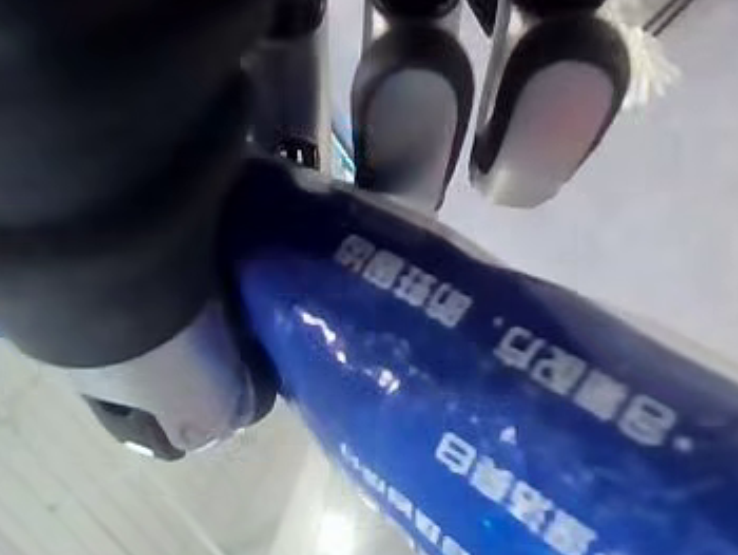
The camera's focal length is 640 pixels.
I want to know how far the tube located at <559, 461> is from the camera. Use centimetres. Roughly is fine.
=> Roughly 6 centimetres.
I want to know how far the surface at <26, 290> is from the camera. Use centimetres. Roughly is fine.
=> Roughly 6 centimetres.
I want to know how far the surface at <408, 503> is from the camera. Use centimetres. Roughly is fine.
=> Roughly 7 centimetres.
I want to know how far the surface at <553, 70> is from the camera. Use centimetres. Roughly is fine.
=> Roughly 10 centimetres.
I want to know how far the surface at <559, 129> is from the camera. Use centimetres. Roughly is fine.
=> Roughly 11 centimetres.
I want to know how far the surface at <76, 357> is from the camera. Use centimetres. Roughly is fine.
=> Roughly 7 centimetres.
